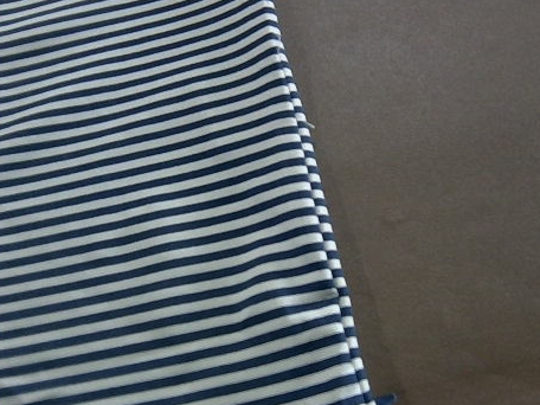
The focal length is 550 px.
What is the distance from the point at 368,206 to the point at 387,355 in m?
0.050

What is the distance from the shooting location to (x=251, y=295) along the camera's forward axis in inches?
6.92

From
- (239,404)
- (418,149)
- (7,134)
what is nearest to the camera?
(239,404)

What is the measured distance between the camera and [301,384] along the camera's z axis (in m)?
0.163

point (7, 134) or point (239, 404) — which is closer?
point (239, 404)

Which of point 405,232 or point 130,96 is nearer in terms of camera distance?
point 405,232

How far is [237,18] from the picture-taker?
0.219 m

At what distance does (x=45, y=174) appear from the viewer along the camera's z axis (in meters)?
0.210

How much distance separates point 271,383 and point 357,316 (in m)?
0.034

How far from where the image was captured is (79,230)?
0.199m

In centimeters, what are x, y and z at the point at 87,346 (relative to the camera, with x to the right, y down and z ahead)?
(-6.0, 4.7, 18.2)

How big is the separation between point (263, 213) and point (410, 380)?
0.071 m

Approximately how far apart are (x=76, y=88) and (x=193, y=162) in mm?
61

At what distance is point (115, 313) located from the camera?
0.184 m

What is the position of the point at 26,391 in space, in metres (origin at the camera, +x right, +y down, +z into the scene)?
(-0.078, 0.061, 0.180)

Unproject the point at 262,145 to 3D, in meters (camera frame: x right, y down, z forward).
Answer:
(-0.003, -0.020, 0.195)

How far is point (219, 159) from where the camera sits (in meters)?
0.199

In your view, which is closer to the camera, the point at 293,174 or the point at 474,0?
the point at 293,174

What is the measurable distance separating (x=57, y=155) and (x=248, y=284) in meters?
0.092

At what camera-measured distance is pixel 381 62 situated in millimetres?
205

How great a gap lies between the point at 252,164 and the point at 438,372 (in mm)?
92

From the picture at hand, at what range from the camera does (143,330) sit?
0.180 metres

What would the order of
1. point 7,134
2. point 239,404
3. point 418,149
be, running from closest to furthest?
1. point 239,404
2. point 418,149
3. point 7,134
